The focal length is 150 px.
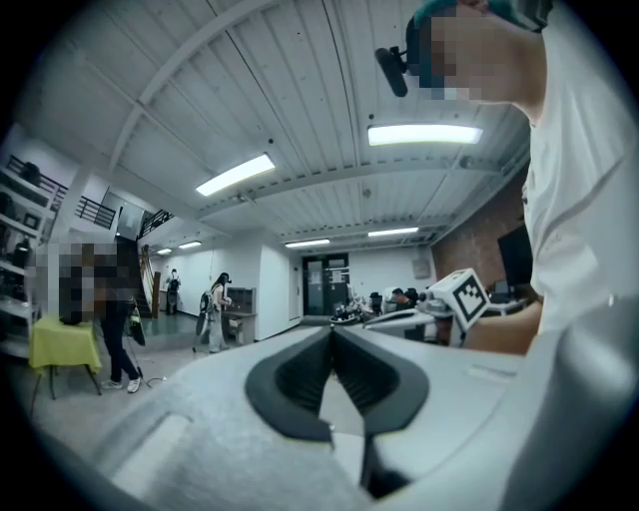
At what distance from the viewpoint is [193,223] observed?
9.201 ft

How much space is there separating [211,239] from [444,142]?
6.008m

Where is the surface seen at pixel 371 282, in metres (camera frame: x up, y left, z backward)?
(-0.909, -1.470, -4.550)

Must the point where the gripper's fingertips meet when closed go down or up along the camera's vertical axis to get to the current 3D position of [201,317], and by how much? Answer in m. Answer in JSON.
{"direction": "down", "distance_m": 1.145}

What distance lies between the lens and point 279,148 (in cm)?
164.8

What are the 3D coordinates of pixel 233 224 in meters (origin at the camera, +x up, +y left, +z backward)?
(0.772, 2.357, -3.465)

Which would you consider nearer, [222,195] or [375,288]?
[222,195]

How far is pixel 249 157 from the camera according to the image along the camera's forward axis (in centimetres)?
171.3

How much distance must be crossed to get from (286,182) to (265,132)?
907 mm

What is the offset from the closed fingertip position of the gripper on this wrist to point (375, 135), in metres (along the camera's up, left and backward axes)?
(1.165, -0.466, -1.036)

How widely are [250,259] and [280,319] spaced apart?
1807mm

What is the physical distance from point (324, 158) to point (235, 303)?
11.914 ft

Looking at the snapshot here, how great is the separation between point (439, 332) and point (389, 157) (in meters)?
2.341

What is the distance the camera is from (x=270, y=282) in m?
3.722

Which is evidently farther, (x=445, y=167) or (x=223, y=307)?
(x=223, y=307)

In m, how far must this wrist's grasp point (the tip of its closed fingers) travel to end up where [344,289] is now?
4.666

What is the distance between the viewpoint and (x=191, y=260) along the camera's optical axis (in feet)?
13.438

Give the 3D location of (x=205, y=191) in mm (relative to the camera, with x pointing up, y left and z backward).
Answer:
(867, 1646, -1652)

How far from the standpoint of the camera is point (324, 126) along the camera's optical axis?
140.8cm

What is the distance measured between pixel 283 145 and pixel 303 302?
4.356 metres

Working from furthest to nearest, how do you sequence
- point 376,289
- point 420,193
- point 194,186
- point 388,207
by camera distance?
point 376,289 → point 388,207 → point 420,193 → point 194,186

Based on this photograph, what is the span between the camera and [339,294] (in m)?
4.598

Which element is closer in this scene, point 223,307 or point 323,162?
point 323,162

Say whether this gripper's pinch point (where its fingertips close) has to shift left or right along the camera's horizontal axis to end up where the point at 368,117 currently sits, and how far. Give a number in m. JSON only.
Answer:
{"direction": "right", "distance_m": 0.472}

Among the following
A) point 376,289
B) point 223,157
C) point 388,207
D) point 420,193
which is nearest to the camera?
point 223,157

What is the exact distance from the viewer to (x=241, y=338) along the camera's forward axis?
2.642 m

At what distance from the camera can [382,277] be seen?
14.827 ft
